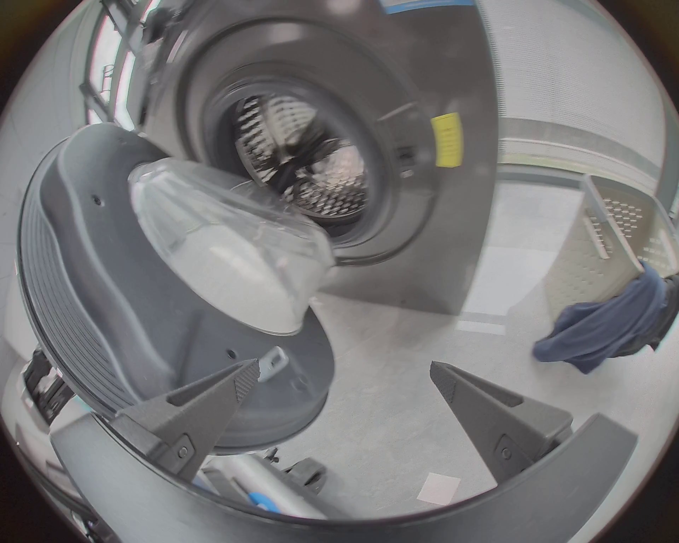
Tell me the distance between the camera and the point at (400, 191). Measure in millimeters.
202 millimeters
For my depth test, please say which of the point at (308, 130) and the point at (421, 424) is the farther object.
the point at (308, 130)
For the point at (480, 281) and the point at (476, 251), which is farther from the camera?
the point at (480, 281)
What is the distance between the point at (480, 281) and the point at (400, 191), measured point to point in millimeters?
464 millimeters
